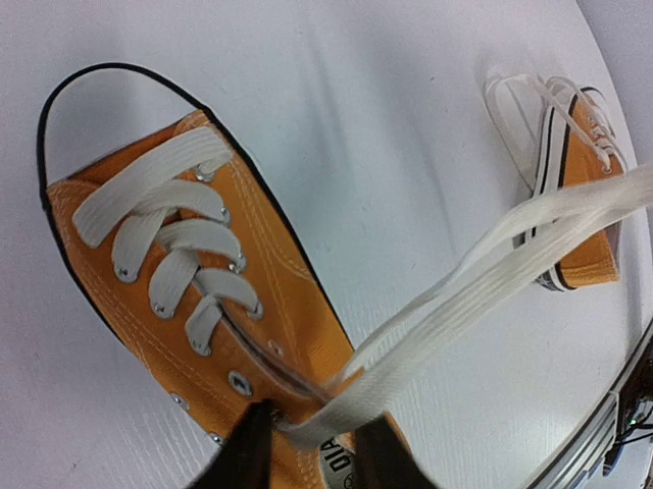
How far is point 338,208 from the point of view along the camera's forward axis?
178mm

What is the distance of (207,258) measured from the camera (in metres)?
0.10

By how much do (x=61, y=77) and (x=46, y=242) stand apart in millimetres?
82

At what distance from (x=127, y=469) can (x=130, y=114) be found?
6.23 inches

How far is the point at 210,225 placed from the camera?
0.11 meters

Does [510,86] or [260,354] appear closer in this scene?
[260,354]

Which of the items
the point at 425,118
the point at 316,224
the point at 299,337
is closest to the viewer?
the point at 299,337

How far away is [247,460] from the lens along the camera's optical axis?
6.2 cm

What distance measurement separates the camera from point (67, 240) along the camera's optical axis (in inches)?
3.77

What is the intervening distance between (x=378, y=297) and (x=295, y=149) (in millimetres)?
89

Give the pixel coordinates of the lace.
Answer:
(490, 276)

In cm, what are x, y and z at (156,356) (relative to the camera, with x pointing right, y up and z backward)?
(-5.4, -3.9, -10.3)

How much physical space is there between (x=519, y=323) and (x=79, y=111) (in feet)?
0.96

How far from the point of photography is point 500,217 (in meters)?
0.23

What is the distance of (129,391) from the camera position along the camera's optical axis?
0.13 m

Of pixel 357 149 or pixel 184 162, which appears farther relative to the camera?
pixel 357 149

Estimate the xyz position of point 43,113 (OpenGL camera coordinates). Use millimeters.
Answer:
(-132, 60, -124)

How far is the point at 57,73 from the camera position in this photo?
12.7 cm
